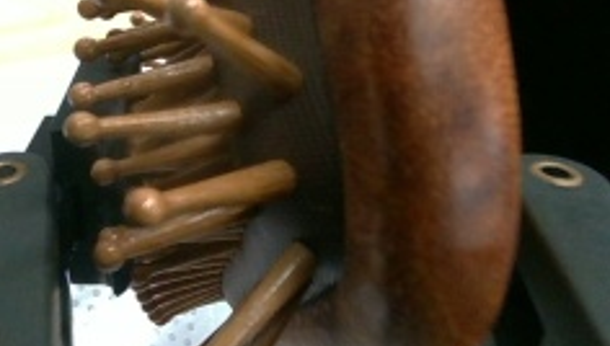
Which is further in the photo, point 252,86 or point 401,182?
point 252,86

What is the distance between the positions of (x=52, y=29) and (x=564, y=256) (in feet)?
1.152

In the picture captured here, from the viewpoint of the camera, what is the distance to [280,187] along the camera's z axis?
0.257 feet

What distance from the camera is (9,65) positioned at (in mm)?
304

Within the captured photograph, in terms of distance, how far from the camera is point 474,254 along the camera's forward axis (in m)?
0.061

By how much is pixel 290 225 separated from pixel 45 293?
36 millimetres

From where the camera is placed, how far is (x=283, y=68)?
7.6cm

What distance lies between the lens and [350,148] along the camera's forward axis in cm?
6.2

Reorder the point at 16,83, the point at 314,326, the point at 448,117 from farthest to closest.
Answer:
the point at 16,83 > the point at 314,326 > the point at 448,117

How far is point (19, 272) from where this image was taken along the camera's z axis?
61 millimetres

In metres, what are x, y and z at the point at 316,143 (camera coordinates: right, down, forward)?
(0.001, -0.004, 0.075)

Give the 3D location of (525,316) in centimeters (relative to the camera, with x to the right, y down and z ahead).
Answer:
(2.8, 1.8, 7.9)

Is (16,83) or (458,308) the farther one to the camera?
(16,83)

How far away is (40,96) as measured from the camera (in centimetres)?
29.8

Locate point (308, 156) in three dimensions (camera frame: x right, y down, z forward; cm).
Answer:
(0.0, -0.2, 7.6)

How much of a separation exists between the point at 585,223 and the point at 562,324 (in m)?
0.016

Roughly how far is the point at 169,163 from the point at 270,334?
0.099 ft

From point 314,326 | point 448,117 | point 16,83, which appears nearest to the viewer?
point 448,117

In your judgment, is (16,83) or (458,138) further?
(16,83)

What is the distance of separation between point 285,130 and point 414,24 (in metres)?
0.027

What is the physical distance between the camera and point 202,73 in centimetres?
8.9

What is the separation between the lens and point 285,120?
78mm
